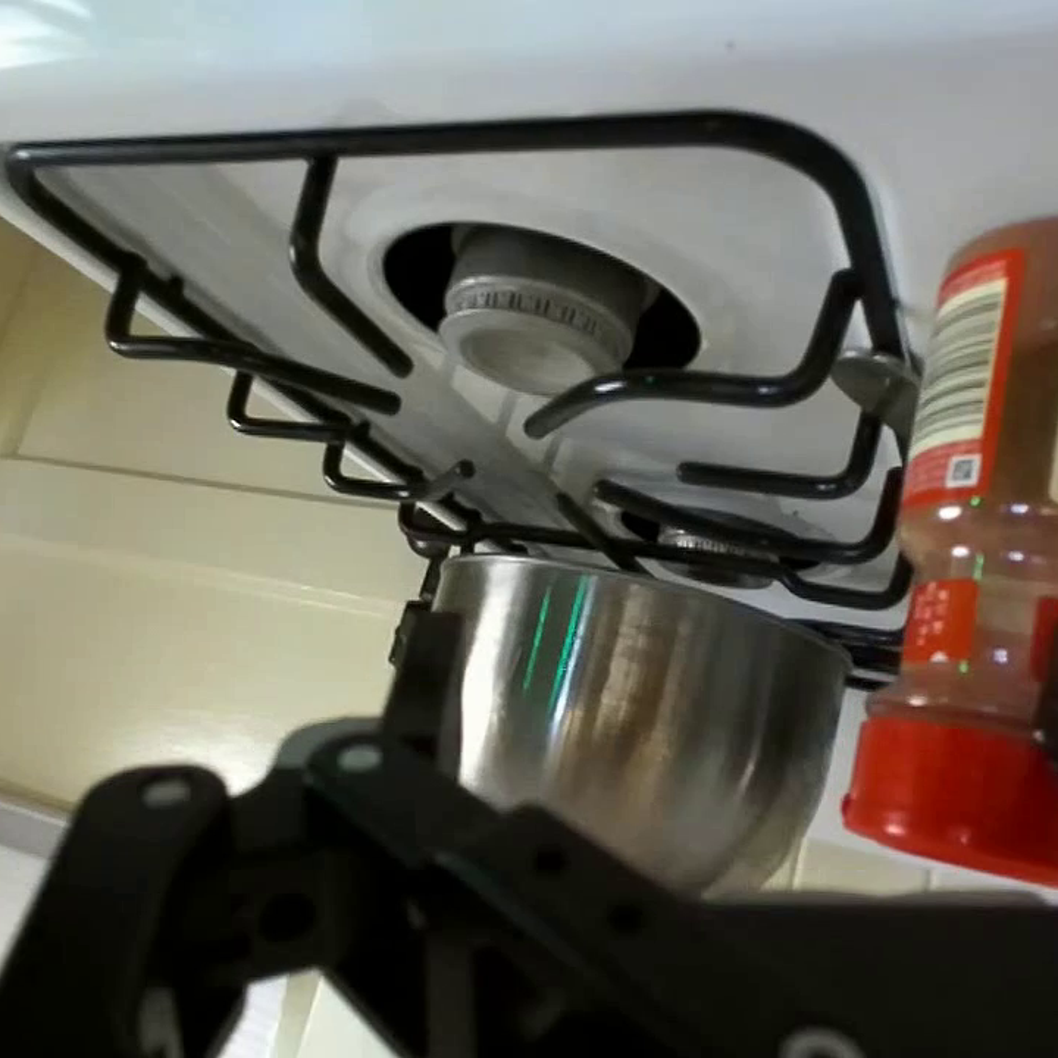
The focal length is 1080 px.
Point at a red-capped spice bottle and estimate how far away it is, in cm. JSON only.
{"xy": [1055, 384], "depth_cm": 18.4}
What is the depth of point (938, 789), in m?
0.179
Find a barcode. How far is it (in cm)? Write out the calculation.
Location: (951, 413)
Opposite edges: (945, 441), (973, 288)
Size in pixels = √((973 - 945)² + (441 - 288)²) = 156 px
Real size ≈ 3.0 cm
Depth = focal length · real size / size in pixels = 1080 · 3.0 / 156 = 20.8 cm
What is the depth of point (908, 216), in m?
0.204
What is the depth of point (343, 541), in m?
1.128
